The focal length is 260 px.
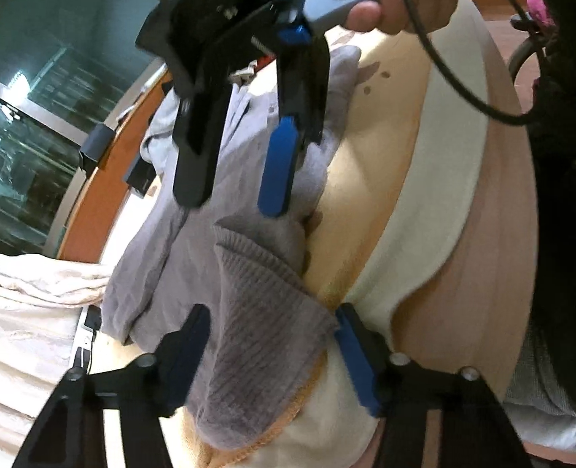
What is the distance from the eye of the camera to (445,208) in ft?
0.343

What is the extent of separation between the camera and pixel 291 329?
11.7cm

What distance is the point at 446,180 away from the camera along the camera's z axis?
109mm

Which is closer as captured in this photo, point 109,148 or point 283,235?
point 283,235

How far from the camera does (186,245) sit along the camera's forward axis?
25.9 centimetres

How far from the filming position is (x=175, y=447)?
14.2cm

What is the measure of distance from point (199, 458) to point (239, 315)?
0.360 ft

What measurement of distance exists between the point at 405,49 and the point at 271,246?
0.710ft

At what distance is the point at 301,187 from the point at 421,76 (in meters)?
0.131

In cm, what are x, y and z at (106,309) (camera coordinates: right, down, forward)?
(-30.5, 12.6, 34.6)

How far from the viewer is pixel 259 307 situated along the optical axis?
0.121 m

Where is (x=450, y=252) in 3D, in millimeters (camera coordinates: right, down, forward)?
(71, 7, 96)

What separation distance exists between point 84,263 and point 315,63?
2.086 feet

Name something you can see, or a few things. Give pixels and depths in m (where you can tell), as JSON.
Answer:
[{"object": "pale curtain", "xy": [3, 334]}, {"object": "grey knit sweater", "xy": [192, 250], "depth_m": 0.244}, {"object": "dark window", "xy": [24, 103]}, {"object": "orange paw-print blanket", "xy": [374, 145], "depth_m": 0.155}]

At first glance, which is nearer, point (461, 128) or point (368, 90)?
point (461, 128)

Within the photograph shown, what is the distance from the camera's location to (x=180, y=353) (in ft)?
0.258

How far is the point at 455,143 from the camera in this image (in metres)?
0.112

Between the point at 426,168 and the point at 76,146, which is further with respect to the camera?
the point at 76,146
